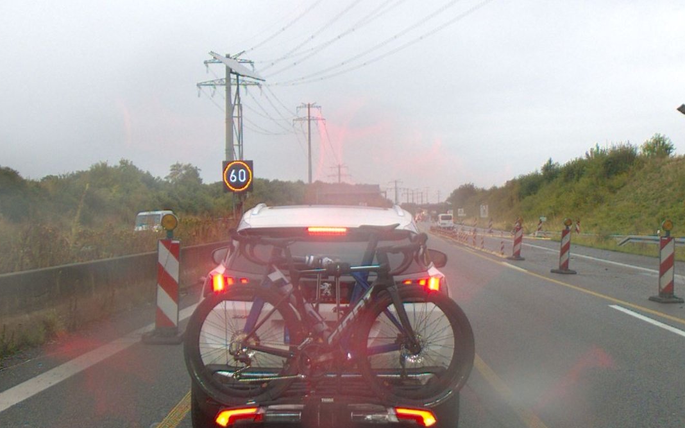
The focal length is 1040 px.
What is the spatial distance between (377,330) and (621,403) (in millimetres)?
3186

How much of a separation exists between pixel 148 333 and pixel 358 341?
720cm

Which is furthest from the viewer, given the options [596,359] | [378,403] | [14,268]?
[14,268]

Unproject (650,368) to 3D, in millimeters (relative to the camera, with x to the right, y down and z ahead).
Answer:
(3156, 1508, 10573)

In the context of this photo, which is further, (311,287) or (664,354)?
(664,354)

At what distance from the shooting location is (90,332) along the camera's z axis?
12790 millimetres

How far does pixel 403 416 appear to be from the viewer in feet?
18.8

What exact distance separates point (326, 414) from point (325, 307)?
0.81 m

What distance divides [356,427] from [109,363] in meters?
5.49

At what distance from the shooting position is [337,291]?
6.33m

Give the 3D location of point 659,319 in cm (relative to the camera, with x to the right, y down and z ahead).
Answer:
(481, 152, 1561)

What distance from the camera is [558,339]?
42.3 feet

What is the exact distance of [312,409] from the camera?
5.70 meters

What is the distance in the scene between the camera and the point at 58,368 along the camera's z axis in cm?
1036

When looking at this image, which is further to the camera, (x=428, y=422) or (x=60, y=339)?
(x=60, y=339)

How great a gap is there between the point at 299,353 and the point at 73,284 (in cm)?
838

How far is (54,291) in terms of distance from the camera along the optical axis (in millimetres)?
13139

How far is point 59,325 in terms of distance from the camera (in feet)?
41.4

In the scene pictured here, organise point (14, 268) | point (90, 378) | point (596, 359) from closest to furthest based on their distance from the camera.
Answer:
point (90, 378) → point (596, 359) → point (14, 268)

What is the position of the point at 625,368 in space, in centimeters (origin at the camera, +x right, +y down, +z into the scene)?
(286, 149, 1044)

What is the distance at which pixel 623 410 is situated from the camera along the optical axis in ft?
26.9

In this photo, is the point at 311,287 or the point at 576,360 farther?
the point at 576,360

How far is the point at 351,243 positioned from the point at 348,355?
0.63 metres
